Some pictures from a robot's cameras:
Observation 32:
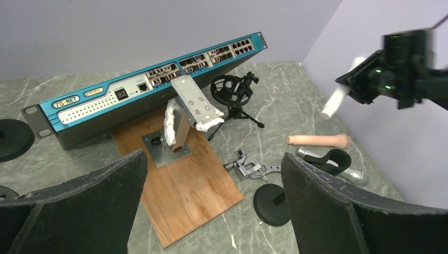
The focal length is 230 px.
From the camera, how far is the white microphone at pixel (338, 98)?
56.7 cm
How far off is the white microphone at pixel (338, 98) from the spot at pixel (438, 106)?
34.2 cm
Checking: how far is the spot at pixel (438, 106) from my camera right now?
64.9 cm
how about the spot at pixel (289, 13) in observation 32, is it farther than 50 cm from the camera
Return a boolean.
true
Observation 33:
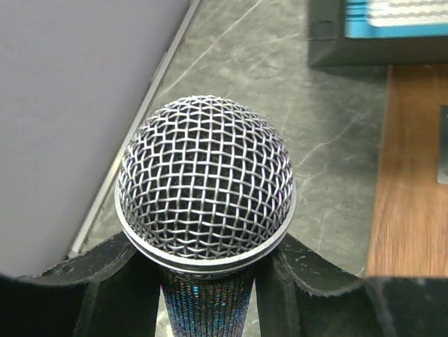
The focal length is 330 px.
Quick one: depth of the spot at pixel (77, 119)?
40.6 cm
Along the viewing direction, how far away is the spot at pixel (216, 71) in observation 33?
47.7 cm
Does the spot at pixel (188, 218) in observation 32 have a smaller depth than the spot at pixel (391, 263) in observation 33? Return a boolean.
false
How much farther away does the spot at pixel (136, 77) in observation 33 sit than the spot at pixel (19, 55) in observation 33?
18.3 cm
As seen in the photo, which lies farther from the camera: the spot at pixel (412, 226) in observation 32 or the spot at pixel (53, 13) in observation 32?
the spot at pixel (53, 13) in observation 32
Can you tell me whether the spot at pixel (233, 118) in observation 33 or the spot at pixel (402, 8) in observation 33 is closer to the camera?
the spot at pixel (233, 118) in observation 33
